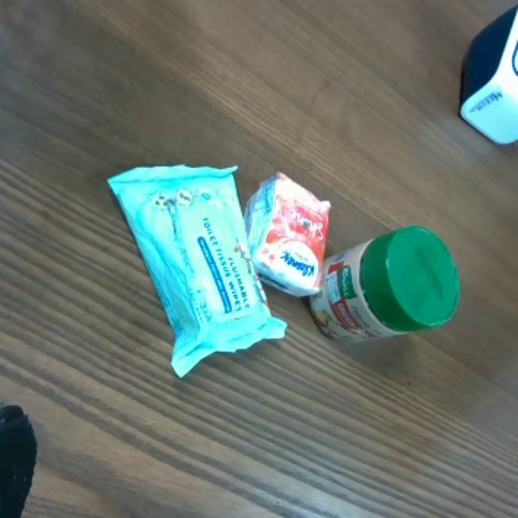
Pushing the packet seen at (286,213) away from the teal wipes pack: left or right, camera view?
right
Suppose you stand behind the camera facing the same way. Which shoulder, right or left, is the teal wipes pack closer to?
left
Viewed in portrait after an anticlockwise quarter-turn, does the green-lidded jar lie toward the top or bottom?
top
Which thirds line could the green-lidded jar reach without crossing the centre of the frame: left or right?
right
